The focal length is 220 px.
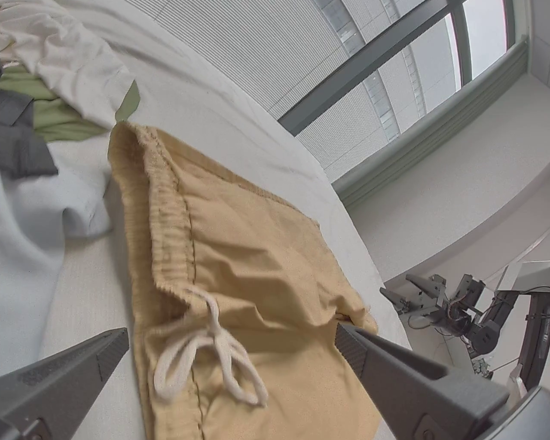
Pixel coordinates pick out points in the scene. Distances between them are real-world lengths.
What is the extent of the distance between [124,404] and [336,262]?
47.2 cm

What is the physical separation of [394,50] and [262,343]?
160.4 cm

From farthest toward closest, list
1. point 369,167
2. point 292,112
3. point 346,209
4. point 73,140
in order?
point 346,209
point 369,167
point 292,112
point 73,140

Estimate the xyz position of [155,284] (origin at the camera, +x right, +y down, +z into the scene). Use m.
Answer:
(-0.069, 0.039, 0.115)

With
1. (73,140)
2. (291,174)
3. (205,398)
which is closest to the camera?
(205,398)

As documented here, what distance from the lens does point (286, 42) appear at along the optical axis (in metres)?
1.025

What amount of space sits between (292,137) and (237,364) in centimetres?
131.9

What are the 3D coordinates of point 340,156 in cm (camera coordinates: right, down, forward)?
(56.5, -52.5, 184.2)

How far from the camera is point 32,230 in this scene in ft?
0.234

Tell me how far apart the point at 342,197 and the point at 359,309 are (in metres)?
1.772

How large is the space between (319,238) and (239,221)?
33.5cm

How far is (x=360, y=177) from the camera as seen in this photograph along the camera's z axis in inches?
71.68

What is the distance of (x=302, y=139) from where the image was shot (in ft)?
5.050

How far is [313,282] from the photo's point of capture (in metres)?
0.247

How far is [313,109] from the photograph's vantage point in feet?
4.348

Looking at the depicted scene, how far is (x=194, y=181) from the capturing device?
0.566 ft

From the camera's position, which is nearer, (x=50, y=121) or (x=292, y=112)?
(x=50, y=121)

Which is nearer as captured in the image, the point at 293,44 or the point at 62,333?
the point at 62,333

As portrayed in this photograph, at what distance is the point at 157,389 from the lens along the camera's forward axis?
0.091m

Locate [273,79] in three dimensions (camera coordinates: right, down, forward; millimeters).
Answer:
(18, -823, 1181)

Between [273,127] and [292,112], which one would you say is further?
[292,112]

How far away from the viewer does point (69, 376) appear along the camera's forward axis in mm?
36

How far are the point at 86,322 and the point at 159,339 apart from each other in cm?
4.4
